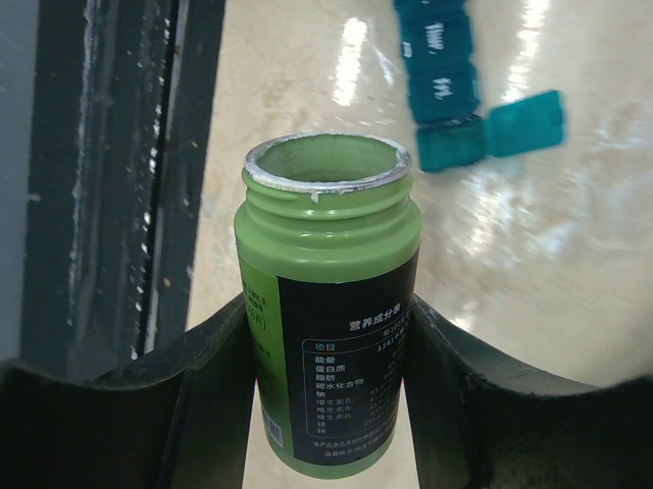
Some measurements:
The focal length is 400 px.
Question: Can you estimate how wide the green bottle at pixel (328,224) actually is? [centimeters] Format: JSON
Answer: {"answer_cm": 4.5}

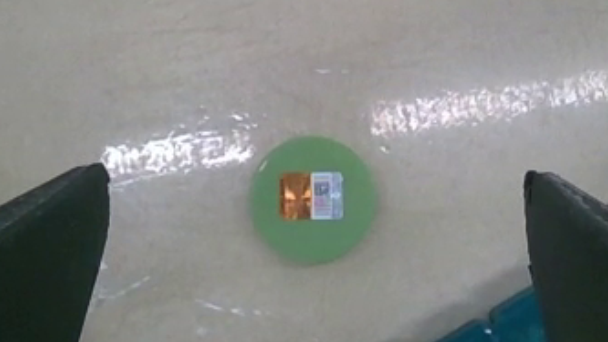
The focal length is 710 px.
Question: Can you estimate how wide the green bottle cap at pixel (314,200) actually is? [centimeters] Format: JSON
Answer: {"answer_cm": 4.9}

